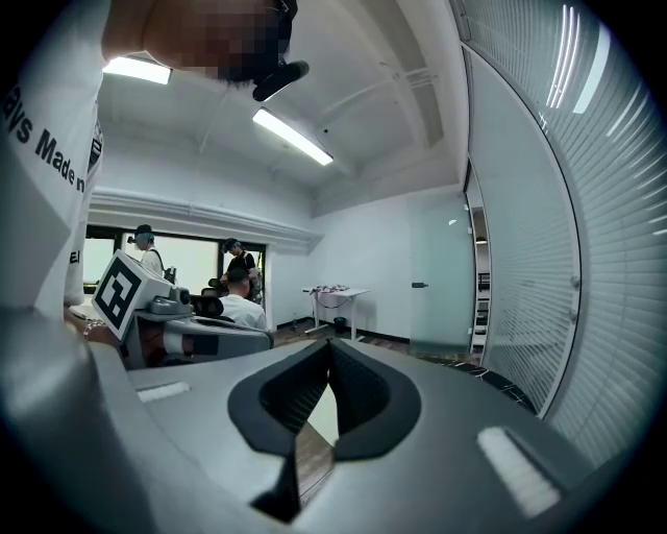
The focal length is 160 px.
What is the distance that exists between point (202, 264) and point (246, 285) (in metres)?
1.712

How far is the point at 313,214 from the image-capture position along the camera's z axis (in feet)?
11.535

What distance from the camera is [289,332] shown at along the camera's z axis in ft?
9.081

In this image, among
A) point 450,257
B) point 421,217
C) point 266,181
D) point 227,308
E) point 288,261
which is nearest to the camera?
point 227,308

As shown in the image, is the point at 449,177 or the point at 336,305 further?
the point at 336,305

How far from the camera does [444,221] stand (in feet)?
6.031

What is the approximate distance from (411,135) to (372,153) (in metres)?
0.744

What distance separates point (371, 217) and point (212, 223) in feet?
8.427

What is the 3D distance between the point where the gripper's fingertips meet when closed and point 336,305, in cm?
301.6

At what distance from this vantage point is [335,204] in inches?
124.85

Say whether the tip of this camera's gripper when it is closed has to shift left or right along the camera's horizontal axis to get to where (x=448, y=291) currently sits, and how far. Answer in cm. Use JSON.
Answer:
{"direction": "right", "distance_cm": 153.0}

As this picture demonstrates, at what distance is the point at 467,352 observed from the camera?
1554 mm

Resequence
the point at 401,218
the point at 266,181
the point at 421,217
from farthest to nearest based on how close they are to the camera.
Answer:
the point at 266,181 > the point at 401,218 > the point at 421,217

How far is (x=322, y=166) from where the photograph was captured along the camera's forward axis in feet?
9.108

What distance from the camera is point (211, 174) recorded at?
188.3 centimetres

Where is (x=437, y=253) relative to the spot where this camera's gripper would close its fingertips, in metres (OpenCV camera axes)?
(1.415, -0.170, 1.778)

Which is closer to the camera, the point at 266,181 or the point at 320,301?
the point at 266,181

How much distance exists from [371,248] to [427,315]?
52.89 inches

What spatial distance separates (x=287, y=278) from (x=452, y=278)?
281.4 cm

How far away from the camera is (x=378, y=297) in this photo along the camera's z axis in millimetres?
2483

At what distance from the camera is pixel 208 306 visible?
0.807 metres

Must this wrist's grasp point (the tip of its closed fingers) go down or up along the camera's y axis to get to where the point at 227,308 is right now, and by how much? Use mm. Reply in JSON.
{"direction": "down", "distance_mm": 269}

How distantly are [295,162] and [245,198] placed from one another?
1.114 meters

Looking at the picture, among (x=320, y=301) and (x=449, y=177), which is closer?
(x=449, y=177)

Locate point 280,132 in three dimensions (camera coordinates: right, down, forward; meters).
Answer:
(-0.550, -1.411, 1.399)

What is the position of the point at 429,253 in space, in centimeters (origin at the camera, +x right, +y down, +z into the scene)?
(132.9, -11.9, 194.2)

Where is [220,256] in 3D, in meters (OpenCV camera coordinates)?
(-1.864, -0.112, 2.348)
